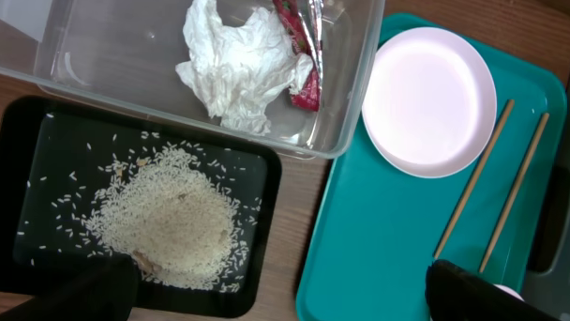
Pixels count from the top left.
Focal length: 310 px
<question>In this picture, how far from the camera is point (469, 97)?</question>
<answer>40.5 centimeters</answer>
<question>depth of point (443, 268)</question>
<answer>8.7 centimeters</answer>
<question>Camera-to-point (125, 245) range?</question>
<answer>33.3 centimeters</answer>
<question>What distance is point (133, 233) from the camera at?</question>
<answer>33.5 centimeters</answer>
<question>What depth would a depth sensor at the camera report for point (84, 14)?</question>
<answer>32.5 centimeters</answer>
<question>Quick sanity check: point (157, 254) more than 15 centimeters out from the camera? (yes/no)</question>
<answer>yes</answer>
<question>camera to point (258, 315) distance pls</question>
<answer>36.2 centimeters</answer>
